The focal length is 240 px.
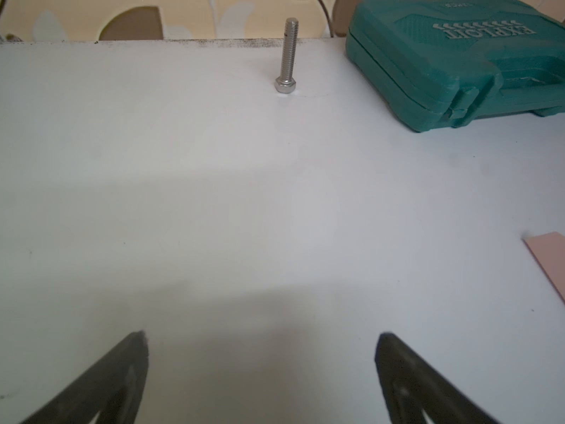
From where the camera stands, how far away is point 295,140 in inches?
9.28

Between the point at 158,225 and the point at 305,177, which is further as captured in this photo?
the point at 305,177

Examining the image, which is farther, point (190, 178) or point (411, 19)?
point (411, 19)

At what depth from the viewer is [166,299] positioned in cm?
14.2

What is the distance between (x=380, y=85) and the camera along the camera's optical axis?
0.28 m

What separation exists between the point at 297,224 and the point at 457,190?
0.492ft

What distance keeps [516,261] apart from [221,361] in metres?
0.22

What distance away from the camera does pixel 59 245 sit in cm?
15.0

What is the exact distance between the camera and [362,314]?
155mm

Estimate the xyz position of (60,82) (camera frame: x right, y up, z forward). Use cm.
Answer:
(-25.3, 13.8, 24.6)

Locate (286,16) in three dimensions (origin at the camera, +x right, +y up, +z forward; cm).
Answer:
(0.4, 28.6, 37.0)

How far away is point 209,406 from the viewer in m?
0.12

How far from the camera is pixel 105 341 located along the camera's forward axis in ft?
0.41

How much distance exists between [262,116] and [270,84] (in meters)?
0.06

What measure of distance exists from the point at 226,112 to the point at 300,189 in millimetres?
120

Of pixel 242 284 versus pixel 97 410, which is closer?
pixel 97 410

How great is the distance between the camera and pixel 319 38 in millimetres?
403

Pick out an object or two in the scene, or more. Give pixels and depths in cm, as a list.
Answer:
- steel bolt [287,59]: 25.3 cm
- closed green tool case [475,74]: 22.5 cm
